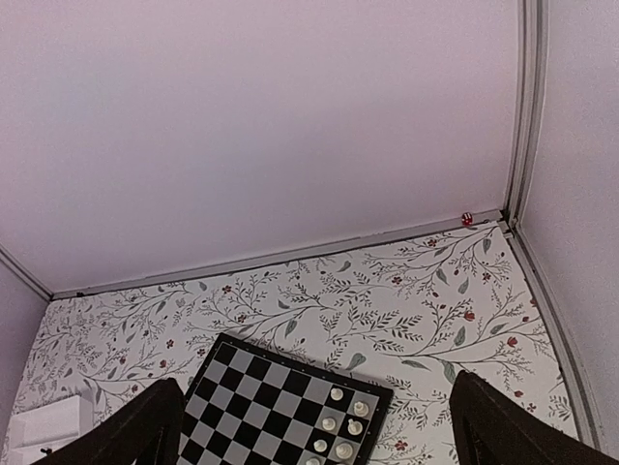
Work out how far the spot at pixel <334, 345> is from the camera's viewpoint. Report lengths in m. Roughly is fine. Digits only.
0.45

Who is nearer to the camera, the spot at pixel <296, 449> or the spot at pixel <167, 406>?
spot at pixel <167, 406>

Please report the distance between the lens and the spot at pixel <96, 282>. Report lengths in m. Roughly is fine. Digits only.
0.70

Which is closer to where the photo was taken from, the spot at pixel <531, 109> or the spot at pixel <92, 347>?
spot at pixel <531, 109>

what depth is the spot at pixel <361, 354> at
Report lengths in m. Roughly is fine. Digits only.
0.43

The spot at pixel <531, 109> to the spot at pixel <361, 354>, how far in m? Roughly is fine. Digits only.
0.43

